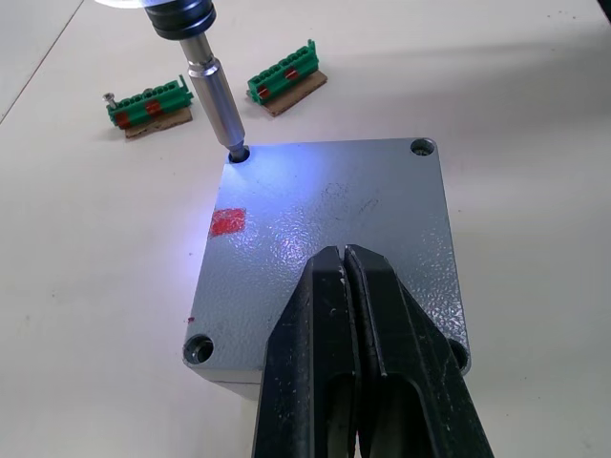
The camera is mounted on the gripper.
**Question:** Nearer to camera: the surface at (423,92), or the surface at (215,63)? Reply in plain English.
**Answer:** The surface at (215,63).

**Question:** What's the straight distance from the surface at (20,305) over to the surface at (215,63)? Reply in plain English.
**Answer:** Approximately 155 millimeters.

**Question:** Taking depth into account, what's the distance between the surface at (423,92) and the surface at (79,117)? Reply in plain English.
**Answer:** ~219 millimeters

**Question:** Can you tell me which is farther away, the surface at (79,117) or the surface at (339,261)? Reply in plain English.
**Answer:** The surface at (79,117) is the farther one.

